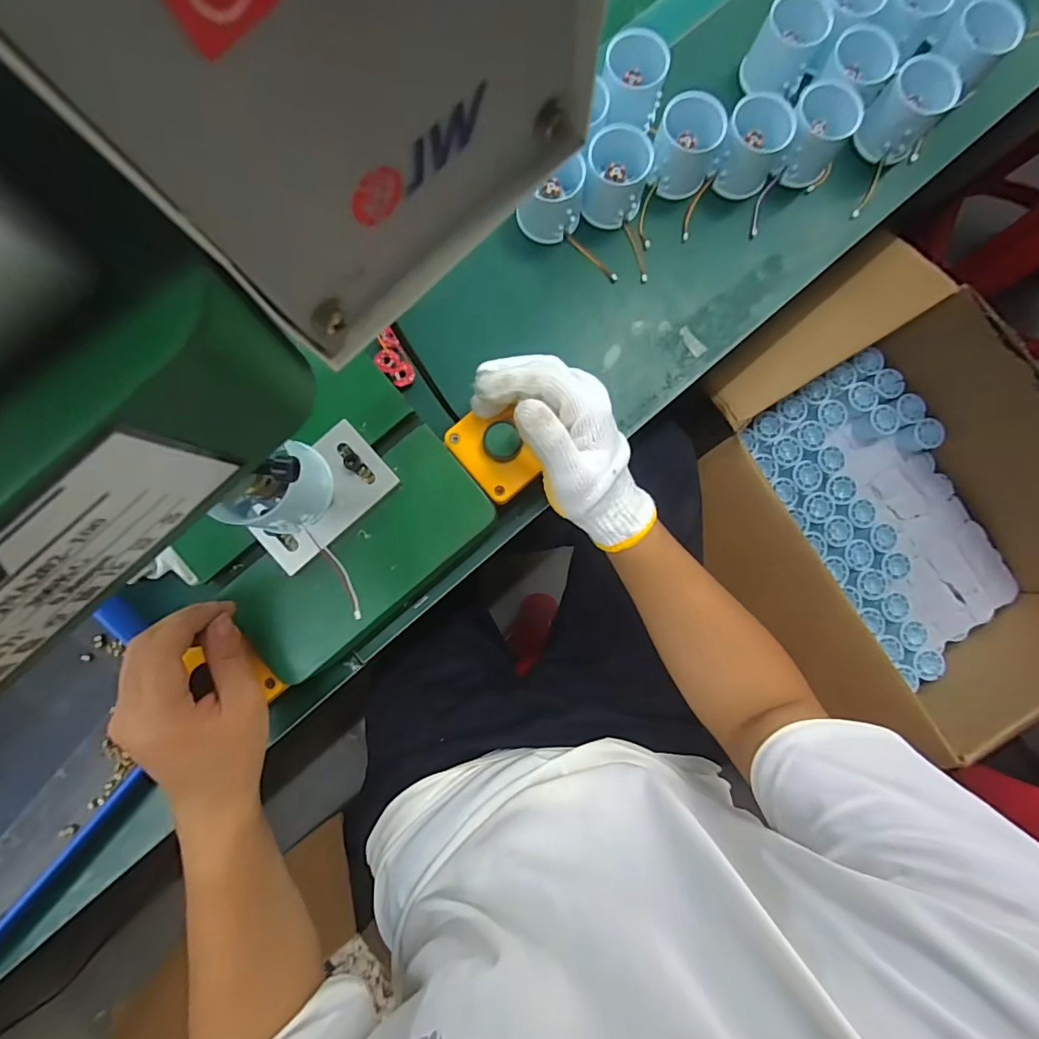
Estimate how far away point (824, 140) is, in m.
0.40
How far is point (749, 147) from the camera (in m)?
0.39
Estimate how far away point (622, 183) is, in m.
0.39
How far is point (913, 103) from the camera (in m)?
0.40
